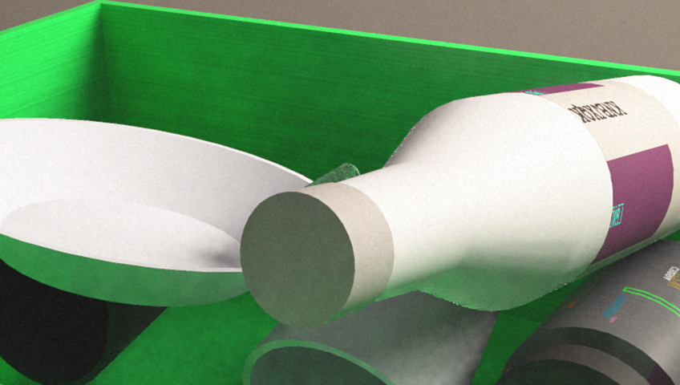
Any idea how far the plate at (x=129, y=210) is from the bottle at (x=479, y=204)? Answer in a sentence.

It's about 19.6 cm.

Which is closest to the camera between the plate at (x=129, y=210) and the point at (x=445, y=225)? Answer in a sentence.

The point at (x=445, y=225) is nearer the lens.

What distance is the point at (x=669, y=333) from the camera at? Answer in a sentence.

It's roughly 41.0 cm from the lens.

